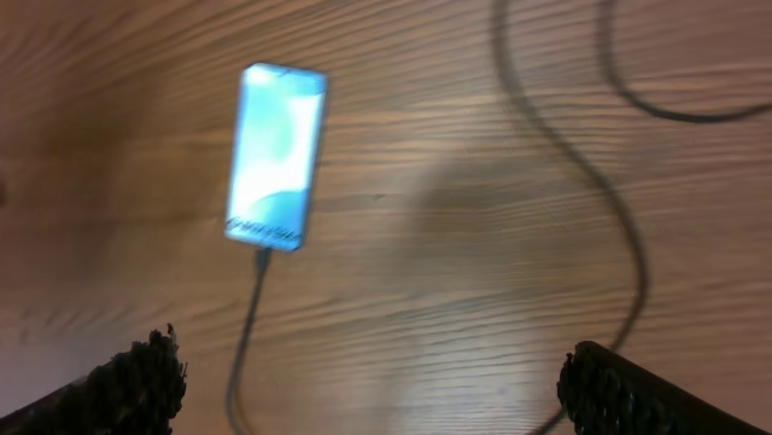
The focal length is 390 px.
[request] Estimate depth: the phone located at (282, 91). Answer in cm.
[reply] About 33.6 centimetres.
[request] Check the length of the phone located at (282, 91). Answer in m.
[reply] About 0.160 metres.
